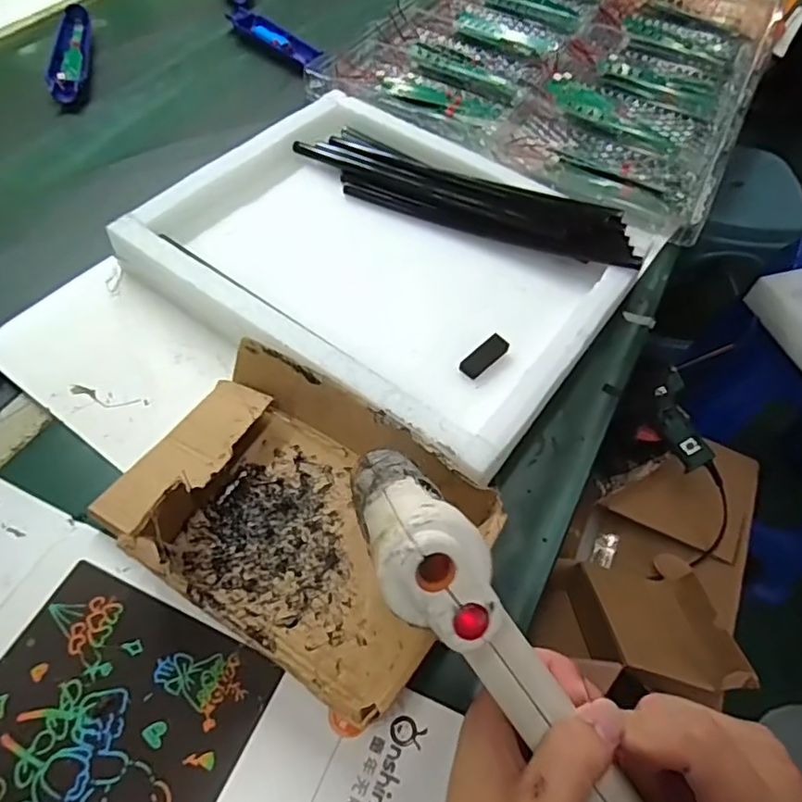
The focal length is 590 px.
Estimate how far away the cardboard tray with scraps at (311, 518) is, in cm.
36.1
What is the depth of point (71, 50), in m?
0.644
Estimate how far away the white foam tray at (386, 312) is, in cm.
50.9
